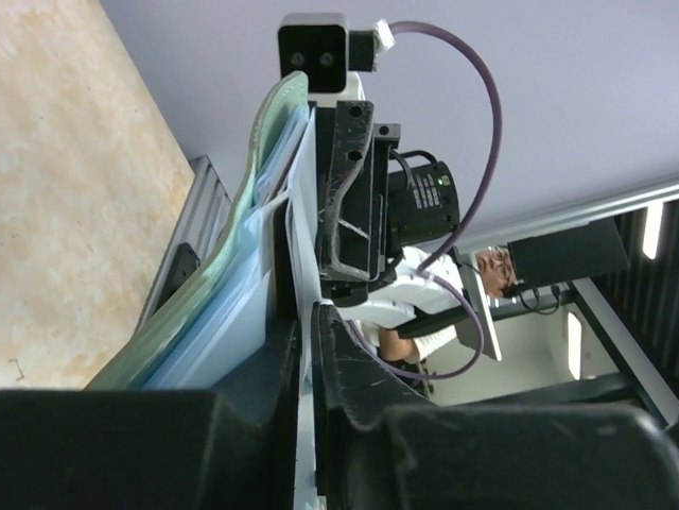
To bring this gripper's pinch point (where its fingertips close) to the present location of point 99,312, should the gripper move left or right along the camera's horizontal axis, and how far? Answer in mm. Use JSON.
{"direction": "left", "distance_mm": 198}

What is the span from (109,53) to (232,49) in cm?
16.8

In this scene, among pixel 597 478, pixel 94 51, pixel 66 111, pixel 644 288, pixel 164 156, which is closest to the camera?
pixel 597 478

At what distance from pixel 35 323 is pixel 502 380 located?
4.465m

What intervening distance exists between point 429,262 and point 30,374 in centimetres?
33.8

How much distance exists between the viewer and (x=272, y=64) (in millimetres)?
637

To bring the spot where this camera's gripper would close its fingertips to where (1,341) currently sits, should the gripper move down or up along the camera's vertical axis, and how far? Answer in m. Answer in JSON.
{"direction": "down", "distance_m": 0.037}

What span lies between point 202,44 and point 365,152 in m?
0.477

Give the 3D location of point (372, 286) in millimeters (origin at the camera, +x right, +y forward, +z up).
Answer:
(29, 409, -28)

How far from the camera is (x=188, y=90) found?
0.651 metres

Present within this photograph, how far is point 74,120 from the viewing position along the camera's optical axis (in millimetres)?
416

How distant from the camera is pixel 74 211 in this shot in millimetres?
383

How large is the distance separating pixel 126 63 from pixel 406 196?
0.417m

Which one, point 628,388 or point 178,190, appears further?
point 628,388

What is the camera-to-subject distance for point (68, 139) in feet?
1.310

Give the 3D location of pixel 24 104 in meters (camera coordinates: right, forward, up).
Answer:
(-0.257, 0.356, 0.123)

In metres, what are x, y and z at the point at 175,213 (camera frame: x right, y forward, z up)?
(-0.210, 0.573, 0.053)

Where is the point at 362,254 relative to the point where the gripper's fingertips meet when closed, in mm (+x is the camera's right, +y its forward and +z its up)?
(21, 105, 20)

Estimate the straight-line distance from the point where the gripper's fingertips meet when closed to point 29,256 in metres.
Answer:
0.279

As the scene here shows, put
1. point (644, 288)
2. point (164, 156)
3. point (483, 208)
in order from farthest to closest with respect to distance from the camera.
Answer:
point (644, 288)
point (483, 208)
point (164, 156)

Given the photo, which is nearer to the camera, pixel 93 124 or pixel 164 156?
pixel 93 124

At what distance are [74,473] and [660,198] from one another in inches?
38.18

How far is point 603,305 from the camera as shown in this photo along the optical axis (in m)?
4.251

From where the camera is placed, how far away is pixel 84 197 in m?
0.401

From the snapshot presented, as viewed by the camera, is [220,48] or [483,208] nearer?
[220,48]

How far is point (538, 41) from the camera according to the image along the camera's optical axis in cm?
63.4

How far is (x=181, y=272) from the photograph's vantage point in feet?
1.720
